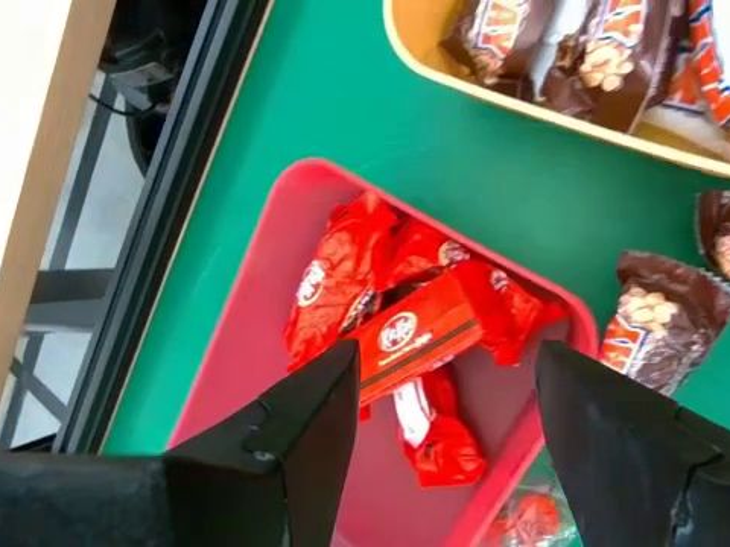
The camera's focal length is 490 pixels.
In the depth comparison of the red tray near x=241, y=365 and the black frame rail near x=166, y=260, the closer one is the red tray.
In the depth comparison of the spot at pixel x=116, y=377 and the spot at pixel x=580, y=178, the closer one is the spot at pixel x=580, y=178.
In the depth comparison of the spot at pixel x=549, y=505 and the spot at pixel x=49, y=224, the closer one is the spot at pixel x=549, y=505.
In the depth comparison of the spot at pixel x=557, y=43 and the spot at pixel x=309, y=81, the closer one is the spot at pixel x=557, y=43.
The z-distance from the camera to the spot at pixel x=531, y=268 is 21.0 cm.
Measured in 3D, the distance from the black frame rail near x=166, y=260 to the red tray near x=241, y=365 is 11.1 cm.
